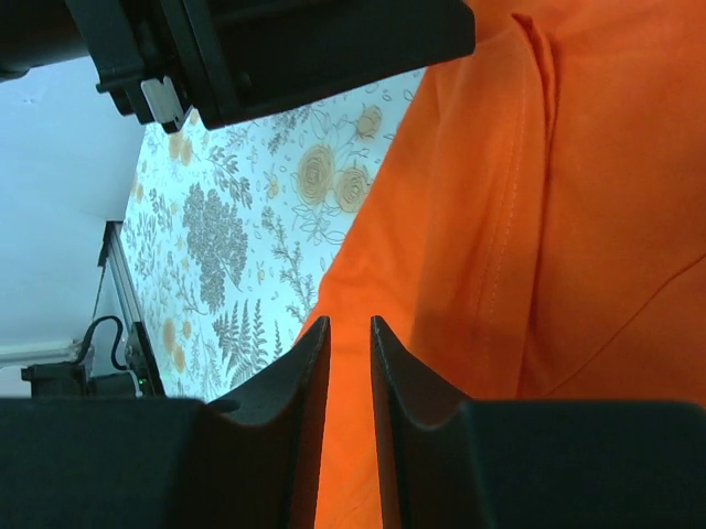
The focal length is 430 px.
Who's closer to the camera, the spot at (x=361, y=148) or the spot at (x=92, y=149)? Going with the spot at (x=361, y=148).
Who's closer to the camera, the spot at (x=346, y=139) or the spot at (x=85, y=143)? Going with the spot at (x=346, y=139).
Who's closer to the camera, the spot at (x=151, y=304) or the spot at (x=110, y=180)? Going with the spot at (x=151, y=304).
